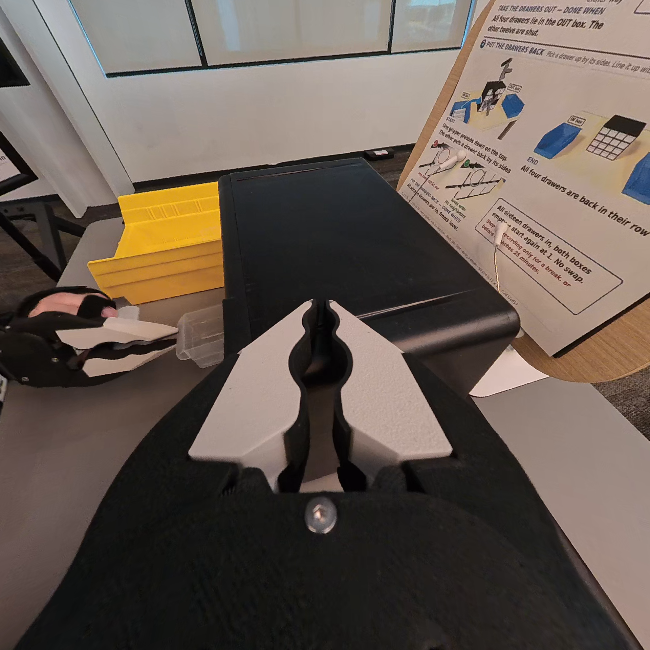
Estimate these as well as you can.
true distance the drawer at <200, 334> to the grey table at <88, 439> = 19 cm
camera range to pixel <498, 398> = 34 cm
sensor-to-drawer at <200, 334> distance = 32 cm
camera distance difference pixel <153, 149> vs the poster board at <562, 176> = 211 cm
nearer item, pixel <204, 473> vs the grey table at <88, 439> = pixel <204, 473>
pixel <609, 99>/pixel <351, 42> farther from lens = pixel <351, 42>
